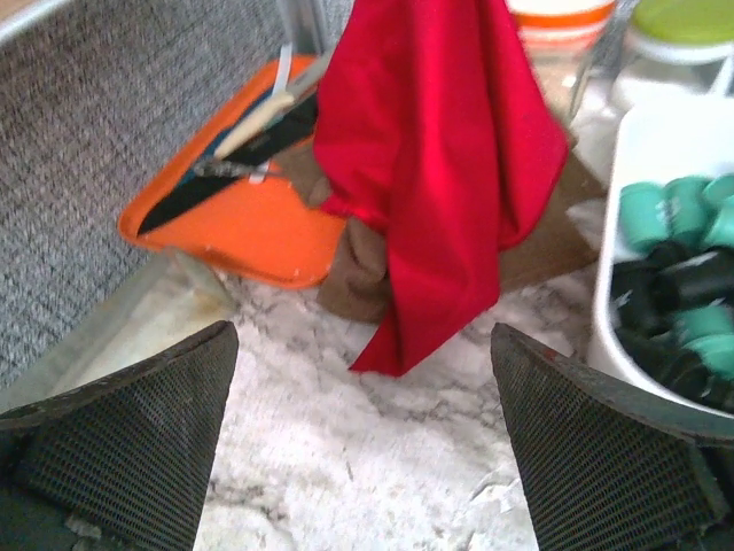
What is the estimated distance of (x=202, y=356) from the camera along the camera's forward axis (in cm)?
11.9

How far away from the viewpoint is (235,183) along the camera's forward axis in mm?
412

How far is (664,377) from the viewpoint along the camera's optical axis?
205mm

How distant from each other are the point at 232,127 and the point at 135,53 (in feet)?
0.35

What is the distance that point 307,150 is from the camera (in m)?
0.43

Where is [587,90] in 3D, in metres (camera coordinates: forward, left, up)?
(0.442, -0.220, 0.186)

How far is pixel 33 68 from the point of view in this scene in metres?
0.31

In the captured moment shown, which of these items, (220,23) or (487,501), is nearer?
(487,501)

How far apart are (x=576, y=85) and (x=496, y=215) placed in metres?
0.19

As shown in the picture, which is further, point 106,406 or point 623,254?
point 623,254

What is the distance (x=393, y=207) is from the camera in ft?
0.94

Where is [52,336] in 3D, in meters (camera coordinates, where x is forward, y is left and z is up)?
(0.358, 0.253, -0.048)

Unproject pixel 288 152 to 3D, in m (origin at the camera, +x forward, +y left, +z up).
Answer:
(0.430, 0.075, 0.120)

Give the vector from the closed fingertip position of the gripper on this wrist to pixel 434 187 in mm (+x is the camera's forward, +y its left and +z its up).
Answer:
(100, -44, 68)

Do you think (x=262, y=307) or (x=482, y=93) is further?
(x=262, y=307)

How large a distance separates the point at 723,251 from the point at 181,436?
0.28 meters

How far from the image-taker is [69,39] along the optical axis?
1.082 ft

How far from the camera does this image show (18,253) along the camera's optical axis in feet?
1.06

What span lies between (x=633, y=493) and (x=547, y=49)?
43.0cm

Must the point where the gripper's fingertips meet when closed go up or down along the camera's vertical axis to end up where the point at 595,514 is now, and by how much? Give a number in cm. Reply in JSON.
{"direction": "down", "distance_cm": 2.5}

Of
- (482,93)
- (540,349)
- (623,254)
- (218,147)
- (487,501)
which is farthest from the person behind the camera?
(218,147)

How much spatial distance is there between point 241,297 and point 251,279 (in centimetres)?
1.7

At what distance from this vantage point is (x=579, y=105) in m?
0.42

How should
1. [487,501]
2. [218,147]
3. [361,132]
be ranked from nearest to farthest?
1. [487,501]
2. [361,132]
3. [218,147]

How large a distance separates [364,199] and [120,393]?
25.0 centimetres

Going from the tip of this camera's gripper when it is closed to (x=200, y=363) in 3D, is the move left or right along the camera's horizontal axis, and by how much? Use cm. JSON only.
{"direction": "left", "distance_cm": 3.7}

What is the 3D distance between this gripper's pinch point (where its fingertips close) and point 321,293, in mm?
163
